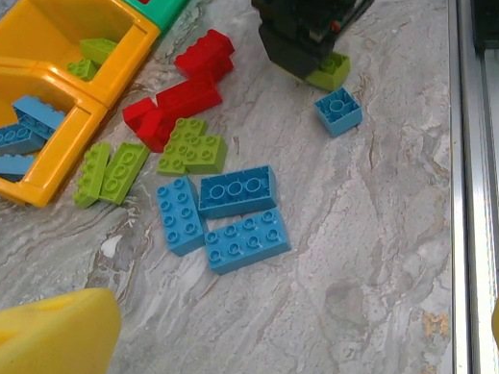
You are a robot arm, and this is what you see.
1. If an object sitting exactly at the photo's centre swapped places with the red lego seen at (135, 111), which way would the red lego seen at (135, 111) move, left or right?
Right.
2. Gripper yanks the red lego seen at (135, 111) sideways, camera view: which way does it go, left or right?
Right.
